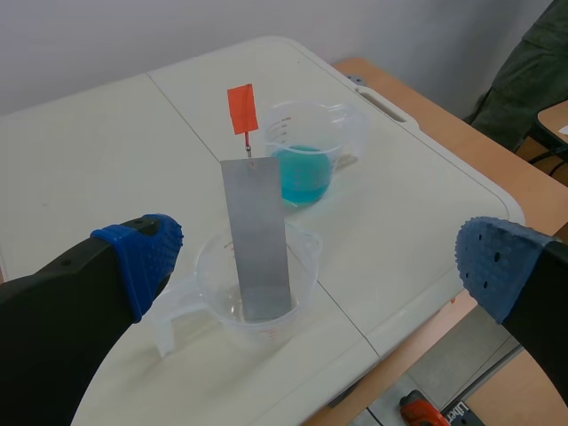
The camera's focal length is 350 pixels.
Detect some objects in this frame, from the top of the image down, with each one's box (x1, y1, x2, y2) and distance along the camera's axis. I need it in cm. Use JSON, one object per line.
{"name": "clear plastic measuring cup", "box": [261, 101, 368, 203], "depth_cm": 43.5}
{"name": "gray metal plate", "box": [220, 157, 292, 321], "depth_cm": 23.7}

